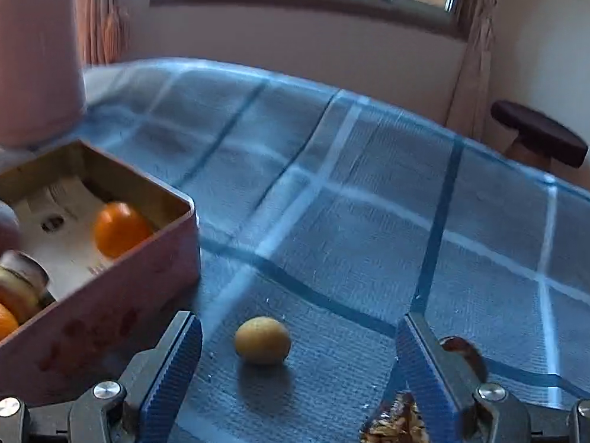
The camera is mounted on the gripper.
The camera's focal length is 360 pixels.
**Question:** I'm wondering how far the blue checked cloth at pixel <350, 182> is from the dark split fruit at pixel <403, 433>. (in millimeters) Just the number.
**Answer:** 206

**Question:** In this image, is the small yellow-green fruit at pixel <263, 340> narrower than 50 millimetres? Write 1 for yes and 0 for no.
**Answer:** 1

**Question:** farther from camera: the small yellow-green fruit at pixel <263, 340> or the blue checked cloth?
**Answer:** blue checked cloth

